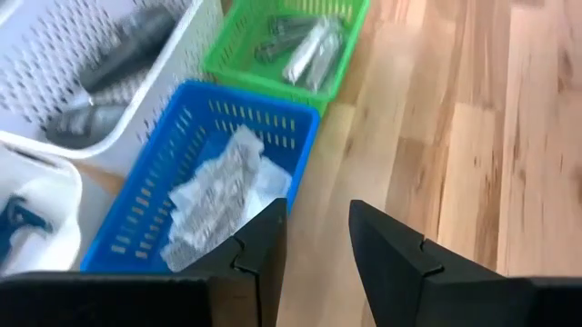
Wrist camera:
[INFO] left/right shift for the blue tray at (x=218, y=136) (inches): 3 to the left
